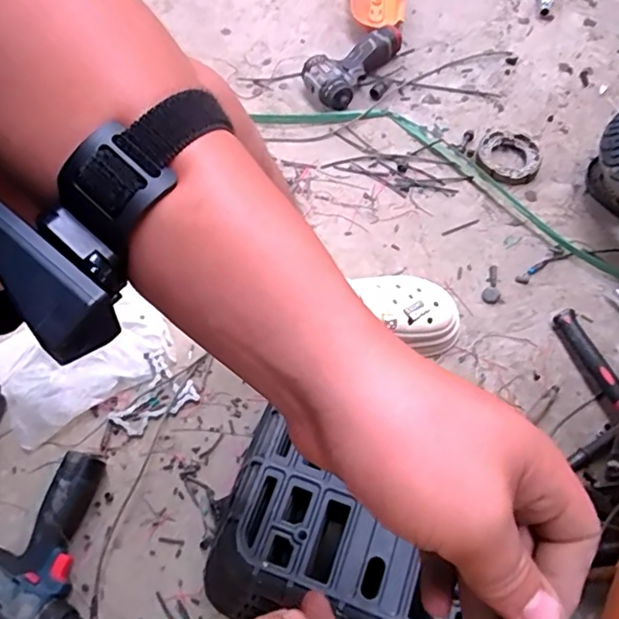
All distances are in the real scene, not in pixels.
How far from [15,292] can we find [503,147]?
3.008 ft

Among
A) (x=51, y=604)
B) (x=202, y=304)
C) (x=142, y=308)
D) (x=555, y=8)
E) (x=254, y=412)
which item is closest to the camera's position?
(x=202, y=304)

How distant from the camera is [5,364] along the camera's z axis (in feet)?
2.855

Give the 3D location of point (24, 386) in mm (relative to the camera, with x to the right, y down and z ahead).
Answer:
(-413, 112, 811)

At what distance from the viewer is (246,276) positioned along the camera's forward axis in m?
0.208

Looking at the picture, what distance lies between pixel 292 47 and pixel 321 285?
1085 mm

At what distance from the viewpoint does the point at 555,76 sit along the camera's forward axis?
1.065 m

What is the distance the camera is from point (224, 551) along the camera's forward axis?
484 mm

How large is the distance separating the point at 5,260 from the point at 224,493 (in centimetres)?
56.4

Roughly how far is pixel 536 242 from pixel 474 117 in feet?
0.960

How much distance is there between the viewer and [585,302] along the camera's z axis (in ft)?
2.722

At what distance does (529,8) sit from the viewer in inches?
45.75

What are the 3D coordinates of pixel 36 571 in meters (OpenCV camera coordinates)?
(-0.320, 0.307, 0.656)

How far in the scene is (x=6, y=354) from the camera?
87.4cm

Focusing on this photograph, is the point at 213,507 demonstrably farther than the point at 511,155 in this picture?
No

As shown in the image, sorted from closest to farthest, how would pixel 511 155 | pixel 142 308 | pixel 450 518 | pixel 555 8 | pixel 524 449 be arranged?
1. pixel 450 518
2. pixel 524 449
3. pixel 142 308
4. pixel 511 155
5. pixel 555 8

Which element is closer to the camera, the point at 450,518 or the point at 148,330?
the point at 450,518

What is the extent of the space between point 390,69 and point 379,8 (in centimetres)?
17.9

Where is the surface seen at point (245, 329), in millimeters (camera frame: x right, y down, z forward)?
(-24, 7, 210)

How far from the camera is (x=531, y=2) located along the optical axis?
1169 millimetres

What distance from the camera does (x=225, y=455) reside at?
750mm

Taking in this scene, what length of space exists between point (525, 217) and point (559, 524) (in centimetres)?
77.2

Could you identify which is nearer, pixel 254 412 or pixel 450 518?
pixel 450 518
